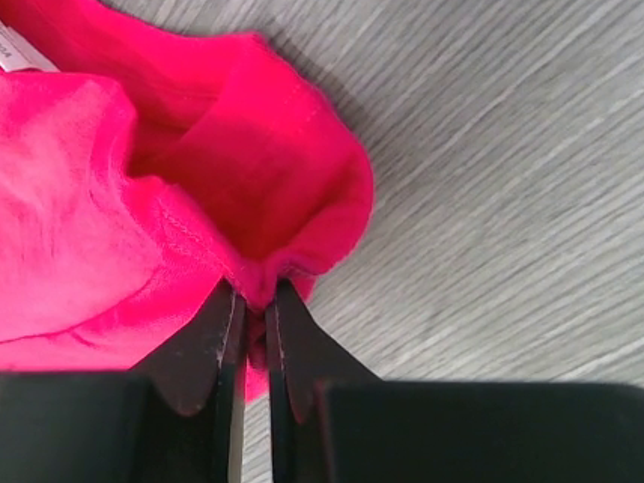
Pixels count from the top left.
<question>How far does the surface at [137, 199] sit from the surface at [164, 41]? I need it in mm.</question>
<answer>47</answer>
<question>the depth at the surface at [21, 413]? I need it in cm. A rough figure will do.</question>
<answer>3</answer>
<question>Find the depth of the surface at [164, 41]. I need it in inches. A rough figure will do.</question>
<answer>7</answer>
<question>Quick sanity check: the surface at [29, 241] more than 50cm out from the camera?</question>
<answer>no</answer>
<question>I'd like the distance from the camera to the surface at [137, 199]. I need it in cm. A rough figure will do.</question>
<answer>17</answer>
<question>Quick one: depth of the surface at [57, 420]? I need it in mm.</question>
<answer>32</answer>
